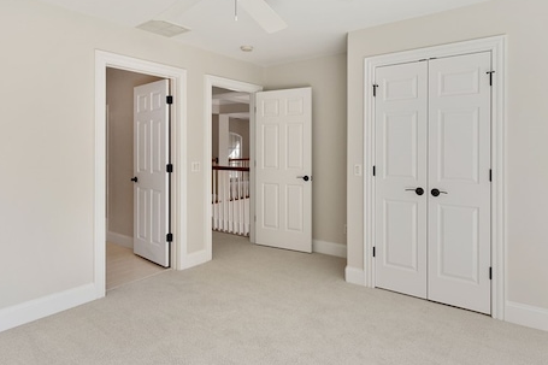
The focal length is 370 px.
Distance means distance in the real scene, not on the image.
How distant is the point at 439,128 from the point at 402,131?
0.31 metres

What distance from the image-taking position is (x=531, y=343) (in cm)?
256

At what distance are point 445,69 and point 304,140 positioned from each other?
195 centimetres

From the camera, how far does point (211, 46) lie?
4.07m

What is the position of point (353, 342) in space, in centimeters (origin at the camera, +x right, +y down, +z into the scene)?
(54, 107, 257)

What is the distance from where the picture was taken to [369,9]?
297cm

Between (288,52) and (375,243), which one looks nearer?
(375,243)

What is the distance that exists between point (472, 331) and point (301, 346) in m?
1.26

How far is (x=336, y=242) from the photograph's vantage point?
15.3 ft

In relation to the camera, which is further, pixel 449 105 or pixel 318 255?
pixel 318 255

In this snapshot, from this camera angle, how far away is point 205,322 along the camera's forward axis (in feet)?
9.46

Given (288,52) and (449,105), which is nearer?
(449,105)

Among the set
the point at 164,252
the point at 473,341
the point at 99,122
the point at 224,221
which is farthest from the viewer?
the point at 224,221

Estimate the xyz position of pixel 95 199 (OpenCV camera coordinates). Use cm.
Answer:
(-155, 14, 330)

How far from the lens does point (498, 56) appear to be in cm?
282

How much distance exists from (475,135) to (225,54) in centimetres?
288

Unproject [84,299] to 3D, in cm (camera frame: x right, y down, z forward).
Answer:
(-160, 98, 326)

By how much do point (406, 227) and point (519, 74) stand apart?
4.96 ft

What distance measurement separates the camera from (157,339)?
2635 millimetres

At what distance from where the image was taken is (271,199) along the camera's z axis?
16.3 ft

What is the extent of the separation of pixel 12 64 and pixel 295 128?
9.70 ft

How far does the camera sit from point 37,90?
9.43 ft

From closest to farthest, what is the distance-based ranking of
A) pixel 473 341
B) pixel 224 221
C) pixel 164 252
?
1. pixel 473 341
2. pixel 164 252
3. pixel 224 221
